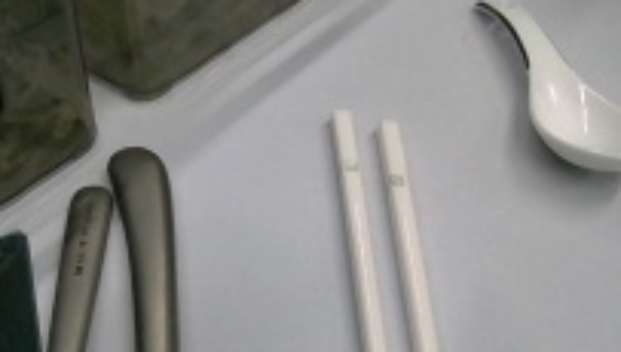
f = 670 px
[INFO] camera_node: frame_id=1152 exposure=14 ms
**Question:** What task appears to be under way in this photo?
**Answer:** The task appears to involve handling or arranging tableware on a flat surface, although no action is clearly visible.

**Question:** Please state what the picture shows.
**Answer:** The picture shows a pair of white chopsticks, a white spoon, two dark metallic handles and some dark translucent containers on a pale surface.

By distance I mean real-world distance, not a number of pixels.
**Question:** distance between point column 451, row 277 and point column 172, row 84? Round it.
**Answer:** 0.13 metres

**Question:** From where this photo was taken, how far away is point column 451, row 277? Round it.
**Answer:** 0.20 metres

**Question:** How far is the white ceramic spoon near column 576, row 105 located from point column 506, row 176? Round it.
**Answer:** 0.05 metres

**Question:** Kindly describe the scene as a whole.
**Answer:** Several eating utensils are laid out on a pale, smooth surface, with two white chopsticks near the centre and a glossy white spoon at the upper right. Two dark grey metallic handles lie at the lower left, beside a dark green object at the edge. Dark, translucent greenish containers occupy the upper left corner.

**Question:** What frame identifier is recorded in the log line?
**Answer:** The recorded frame identifier is 1152.

